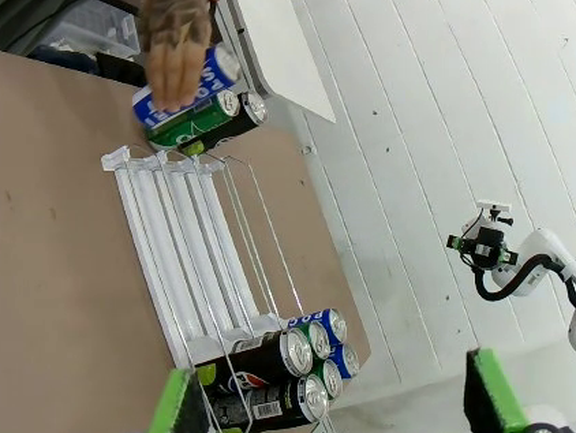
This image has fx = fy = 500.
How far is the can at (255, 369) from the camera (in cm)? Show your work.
Actual size ≈ 5.7 cm
Edge pixels: (247, 338), (261, 387)
Size in pixels = √((261 - 247)² + (387 - 338)²) = 51 px
Distance = focal length · actual size / size in pixels = 500 · 5.7 / 51 = 55.9 cm
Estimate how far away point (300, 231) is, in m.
1.041
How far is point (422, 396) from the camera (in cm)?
214.2
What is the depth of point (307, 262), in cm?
101.6
